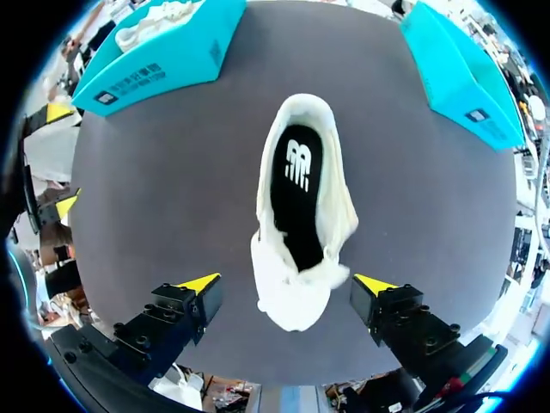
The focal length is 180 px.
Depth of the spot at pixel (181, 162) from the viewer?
Roughly 24.6 centimetres from the viewpoint.

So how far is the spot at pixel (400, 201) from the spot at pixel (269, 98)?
I get 26.2 centimetres.

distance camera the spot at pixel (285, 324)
20.2 centimetres, roughly.

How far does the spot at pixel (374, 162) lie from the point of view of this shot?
The spot at pixel (374, 162) sits about 24.7 centimetres away.

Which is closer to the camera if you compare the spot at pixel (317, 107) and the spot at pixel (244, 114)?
That's the spot at pixel (317, 107).

